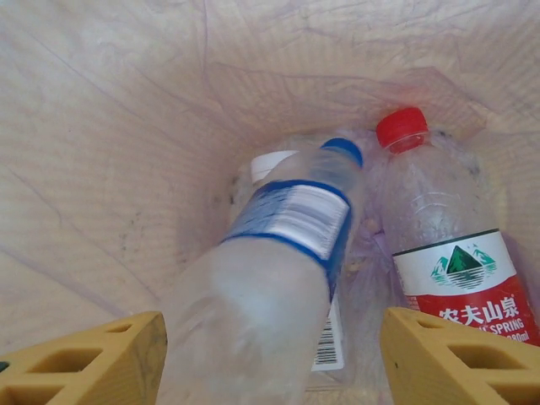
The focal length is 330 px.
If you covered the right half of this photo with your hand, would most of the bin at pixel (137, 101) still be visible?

yes

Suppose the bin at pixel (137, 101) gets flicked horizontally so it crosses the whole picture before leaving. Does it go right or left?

right

